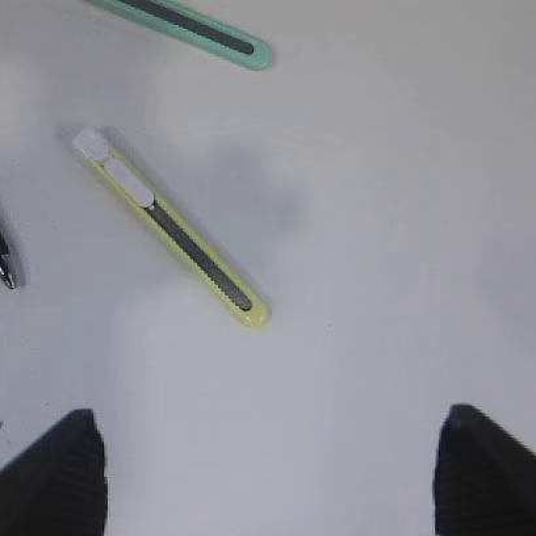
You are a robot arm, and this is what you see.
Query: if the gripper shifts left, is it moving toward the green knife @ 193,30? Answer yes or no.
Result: Yes
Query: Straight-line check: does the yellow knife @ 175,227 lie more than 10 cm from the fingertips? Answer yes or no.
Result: Yes
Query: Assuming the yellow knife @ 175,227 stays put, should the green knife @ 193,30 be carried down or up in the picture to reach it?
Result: down
